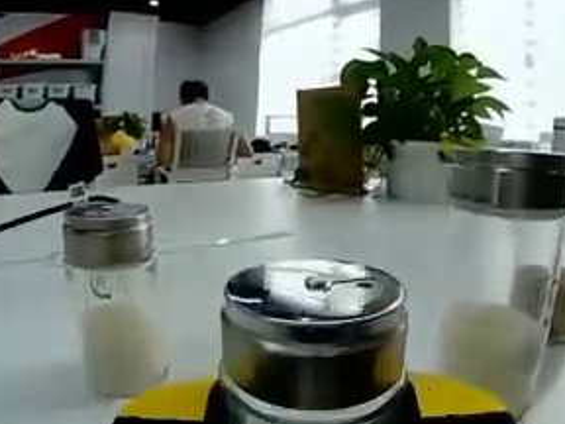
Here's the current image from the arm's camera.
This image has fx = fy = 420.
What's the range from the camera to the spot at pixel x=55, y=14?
4135 millimetres.
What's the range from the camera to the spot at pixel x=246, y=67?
4479 millimetres.
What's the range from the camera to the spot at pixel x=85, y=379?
185 millimetres.
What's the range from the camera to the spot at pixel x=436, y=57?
802 millimetres.
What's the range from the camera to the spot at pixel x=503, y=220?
137 millimetres.
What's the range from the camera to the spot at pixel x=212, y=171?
2673 millimetres.
